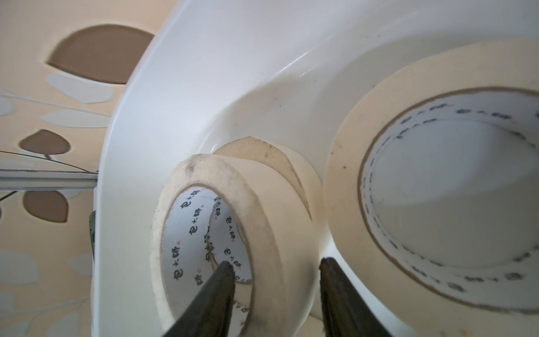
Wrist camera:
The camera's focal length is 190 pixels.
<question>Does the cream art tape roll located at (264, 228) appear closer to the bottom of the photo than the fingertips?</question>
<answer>No.</answer>
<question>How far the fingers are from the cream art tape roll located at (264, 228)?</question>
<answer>The cream art tape roll located at (264, 228) is 1.2 inches away.</answer>
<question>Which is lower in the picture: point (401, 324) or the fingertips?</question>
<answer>In the picture, point (401, 324) appears lower than the fingertips.</answer>
